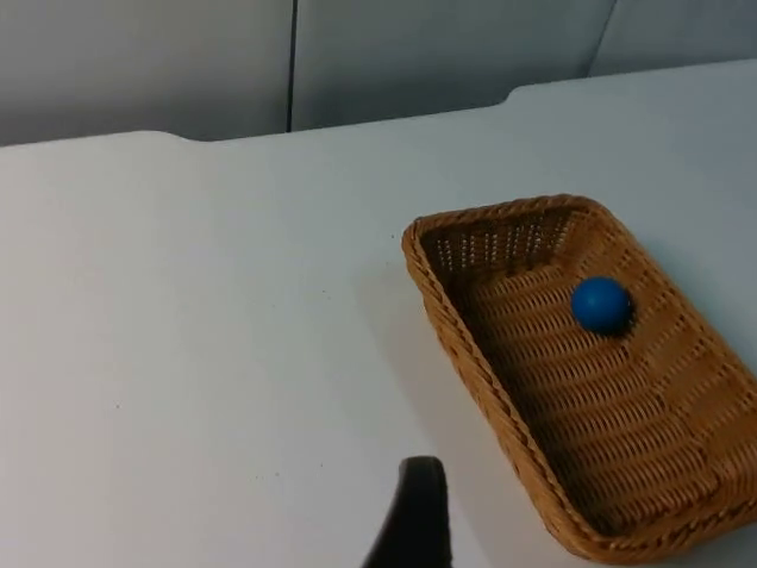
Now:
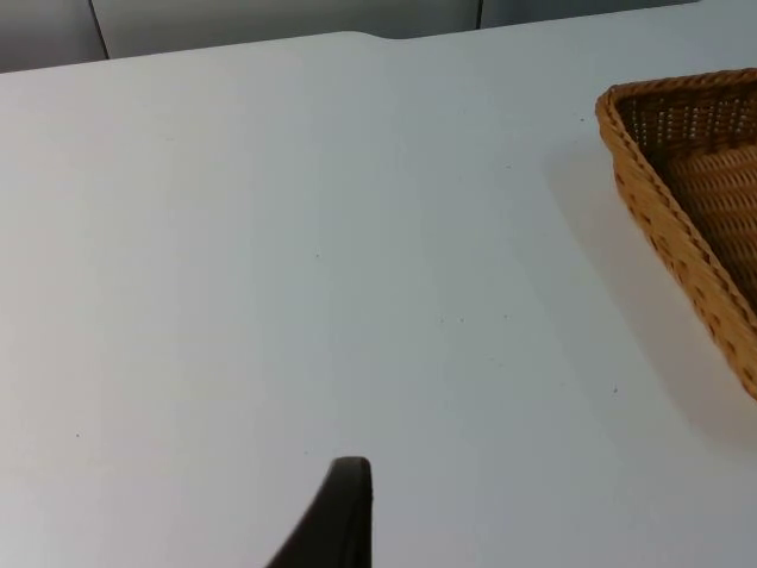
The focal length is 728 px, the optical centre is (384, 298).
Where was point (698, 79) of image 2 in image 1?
[495, 209]
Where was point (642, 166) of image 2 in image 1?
[446, 308]
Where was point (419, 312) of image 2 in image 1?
[227, 472]
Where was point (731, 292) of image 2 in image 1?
[529, 446]
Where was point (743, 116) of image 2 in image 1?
[538, 239]
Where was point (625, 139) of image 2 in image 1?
[430, 278]
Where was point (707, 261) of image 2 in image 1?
[507, 412]
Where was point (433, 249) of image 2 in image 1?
[243, 393]
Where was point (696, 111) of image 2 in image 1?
[496, 237]
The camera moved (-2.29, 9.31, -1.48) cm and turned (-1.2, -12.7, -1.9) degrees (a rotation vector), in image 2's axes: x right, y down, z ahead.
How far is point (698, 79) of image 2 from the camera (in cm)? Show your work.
Same point in image 1: (495, 209)
Lens distortion: small
Without the rotation = (495, 209) rotated by (1.2, 12.7, 1.9) degrees = (673, 194)
Disparity in y = 194 - 79 = 115 px
Pixels from centre = 194 - 298 = -104 px
Depth = (focal length * move down - pixels from centre * move ahead) / disparity = (728 * 9.31 - (-104) * (-1.48)) / 115 = (6777.68 - 153.92) / 115 = 6623.76 / 115 = 57.6 cm
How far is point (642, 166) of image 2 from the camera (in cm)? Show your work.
Same point in image 1: (446, 308)
Lens distortion: small
Without the rotation = (446, 308) rotated by (1.2, 12.7, 1.9) degrees = (614, 298)
Disparity in y = 298 - 166 = 132 px
Pixels from centre = 298 - 298 = 0 px
Depth = (focal length * move down - pixels from centre * move ahead) / disparity = (728 * 9.31 - 0 * (-1.48)) / 132 = (6777.68 - 0) / 132 = 6777.68 / 132 = 51.3 cm
